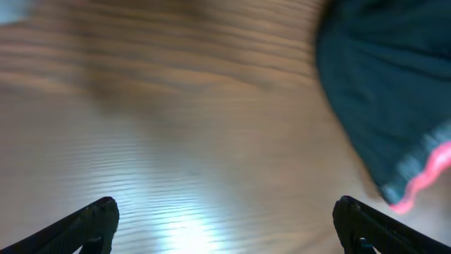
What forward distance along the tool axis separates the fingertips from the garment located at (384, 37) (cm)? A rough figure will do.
around 24 cm
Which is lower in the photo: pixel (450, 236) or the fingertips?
pixel (450, 236)
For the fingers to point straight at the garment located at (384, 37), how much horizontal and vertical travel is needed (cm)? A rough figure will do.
right: 20 cm, up: 5 cm
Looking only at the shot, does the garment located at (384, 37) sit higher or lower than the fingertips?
higher
